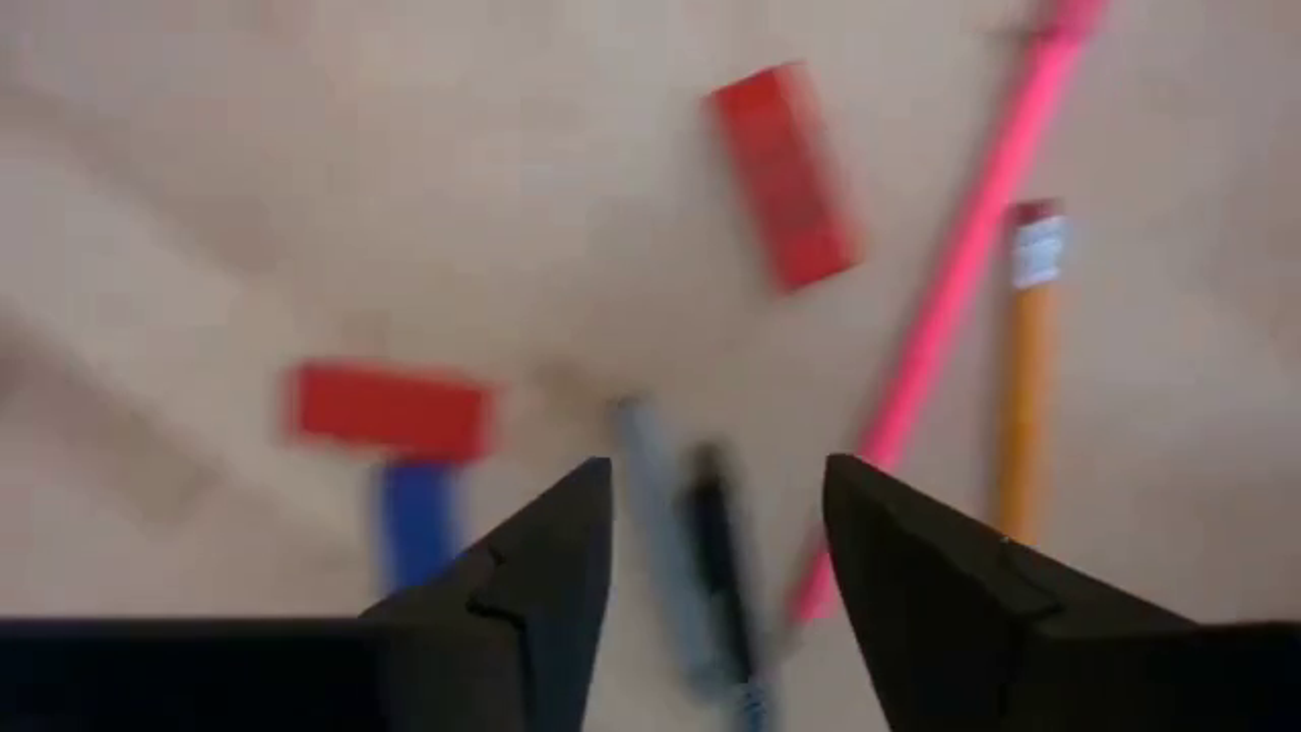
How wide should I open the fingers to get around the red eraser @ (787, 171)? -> 2 cm, roughly.
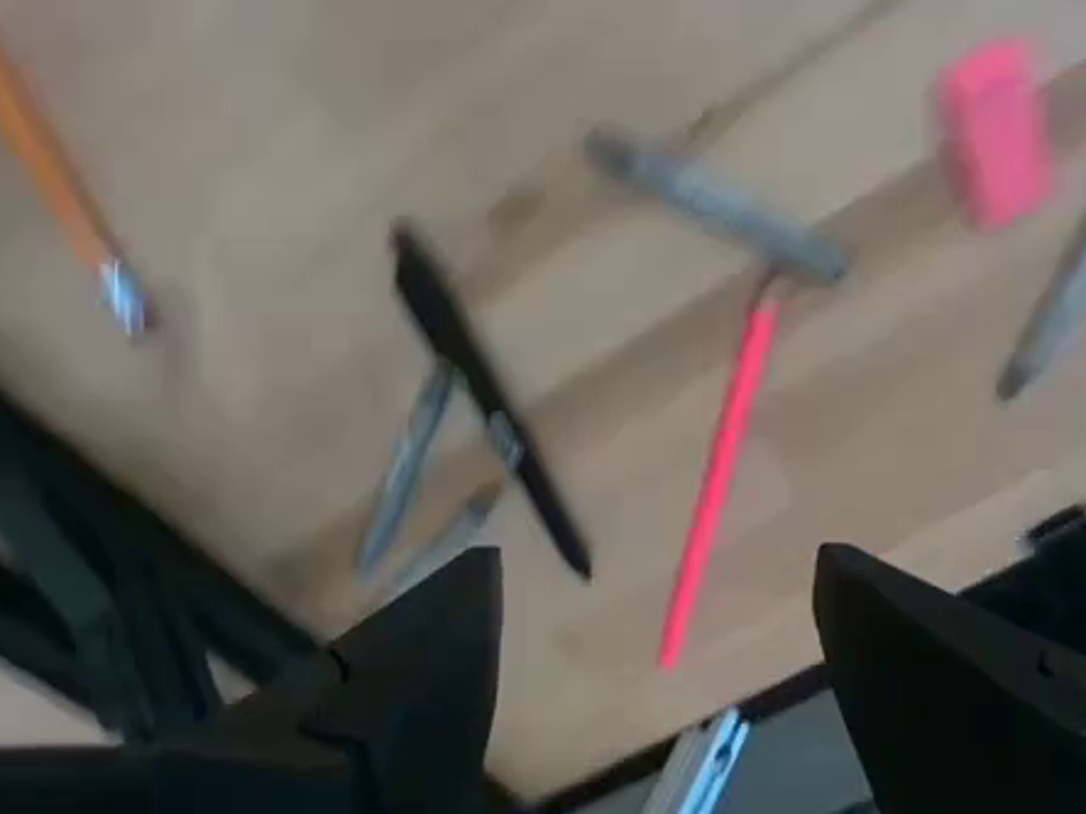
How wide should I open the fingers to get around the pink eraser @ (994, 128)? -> 3 cm, roughly.
